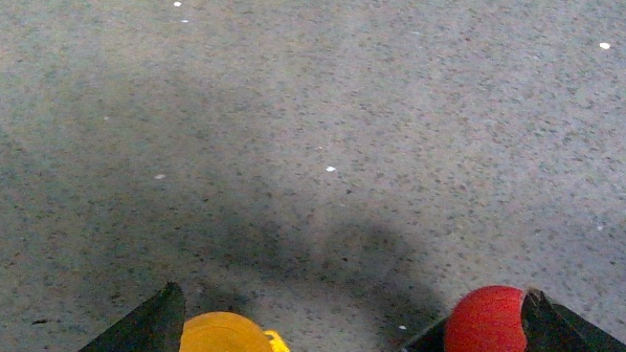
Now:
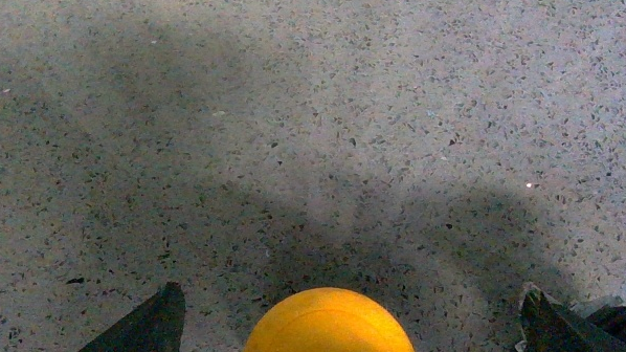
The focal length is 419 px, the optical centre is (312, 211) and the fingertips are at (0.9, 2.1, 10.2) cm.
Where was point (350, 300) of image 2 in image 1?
[230, 319]
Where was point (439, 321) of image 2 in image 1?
[336, 336]
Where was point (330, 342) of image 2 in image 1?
[215, 348]
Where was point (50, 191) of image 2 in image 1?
[17, 247]
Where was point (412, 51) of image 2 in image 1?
[318, 118]
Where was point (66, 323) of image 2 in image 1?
out of view
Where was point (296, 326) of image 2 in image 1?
[193, 338]
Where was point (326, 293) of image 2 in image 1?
[214, 316]
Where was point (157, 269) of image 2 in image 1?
[109, 308]
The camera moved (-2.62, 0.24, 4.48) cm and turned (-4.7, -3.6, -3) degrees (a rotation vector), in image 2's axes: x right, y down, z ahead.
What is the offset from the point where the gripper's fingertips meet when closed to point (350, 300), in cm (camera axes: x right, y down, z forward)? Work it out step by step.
In image 1: (230, 319)
Lens distortion: small
Without the rotation = (230, 319) rotated by (4.7, 3.6, 3) degrees = (254, 278)
Parallax in x = 254 - 350 = -96 px
Pixels from centre = 254 - 312 = -58 px
Depth = (focal length * move right - pixels from centre * move ahead) / parallax = (419 * (-2.62) - (-58) * 4.48) / (-96) = (-1097.78 - (-259.84)) / (-96) = -837.94 / (-96) = 8.7 cm
Right of the camera = (x - centre x) * depth / focal length = (350 - 312) * 8.7 / 419 = 0.8 cm
Down from the camera = (y - centre y) * depth / focal length = (300 - 211) * 8.7 / 419 = 1.8 cm
Offset = (right, down, depth) - fingertips = (0.8, 1.8, 8.7) - (0.9, 2.1, 10.2) = (-0.1, -0.3, -1.5) cm
Between the fingers? yes
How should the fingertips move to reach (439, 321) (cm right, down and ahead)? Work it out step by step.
In image 1: (336, 336)
Lens distortion: small
Without the rotation = (336, 336) rotated by (4.7, 3.6, 3) degrees = (356, 302)
Parallax in x = 356 - 439 = -83 px
Pixels from centre = 356 - 312 = 44 px
Depth = (focal length * move right - pixels from centre * move ahead) / parallax = (419 * (-2.62) - 44 * 4.48) / (-83) = (-1097.78 - 197.12) / (-83) = -1294.9 / (-83) = 15.6 cm
Right of the camera = (x - centre x) * depth / focal length = (439 - 312) * 15.6 / 419 = 4.7 cm
Down from the camera = (y - centre y) * depth / focal length = (321 - 211) * 15.6 / 419 = 4.1 cm
Offset = (right, down, depth) - fingertips = (4.7, 4.1, 15.6) - (0.9, 2.1, 10.2) = (3.8, 2.0, 5.4) cm
Between the fingers? no
